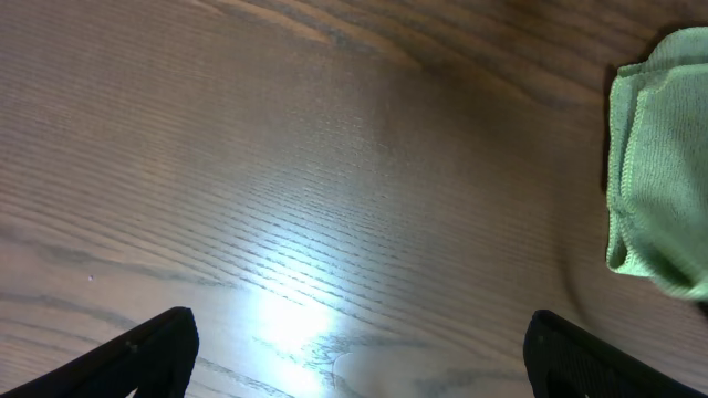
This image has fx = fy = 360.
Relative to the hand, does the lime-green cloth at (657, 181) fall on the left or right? Relative to the gripper, the lime-green cloth at (657, 181) is on the right.
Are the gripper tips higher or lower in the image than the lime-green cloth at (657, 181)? The gripper tips are lower in the image.
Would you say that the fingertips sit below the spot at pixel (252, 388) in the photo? No.
